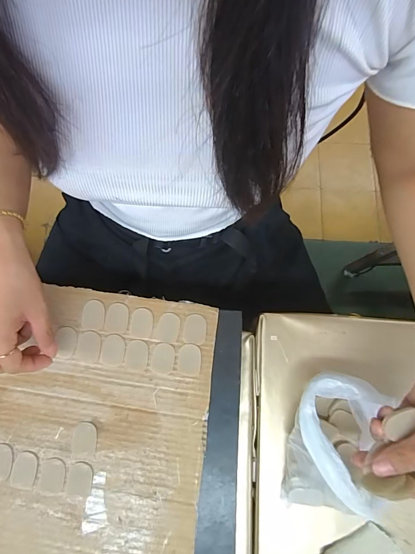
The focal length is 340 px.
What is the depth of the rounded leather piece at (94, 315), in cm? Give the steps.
Edges: (93, 299), (93, 330)
Physical span ≈ 3.6 cm
Span in the image = 330 - 299 = 31 px
Depth = focal length · physical span / span in the image = 340 · 3.6 / 31 = 39.5 cm
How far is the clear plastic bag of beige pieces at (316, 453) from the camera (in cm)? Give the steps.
Edges: (346, 375), (330, 507)
Physical span ≈ 13.8 cm
Span in the image = √((346 - 330)² + (507 - 375)²) = 133 px
Depth = focal length · physical span / span in the image = 340 · 13.8 / 133 = 35.3 cm
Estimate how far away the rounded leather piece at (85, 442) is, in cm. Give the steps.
Edges: (84, 422), (84, 459)
Physical span ≈ 4.0 cm
Span in the image = 459 - 422 = 37 px
Depth = focal length · physical span / span in the image = 340 · 4.0 / 37 = 36.8 cm
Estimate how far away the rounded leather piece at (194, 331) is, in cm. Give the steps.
Edges: (194, 313), (194, 344)
Physical span ≈ 3.6 cm
Span in the image = 344 - 313 = 31 px
Depth = focal length · physical span / span in the image = 340 · 3.6 / 31 = 39.5 cm
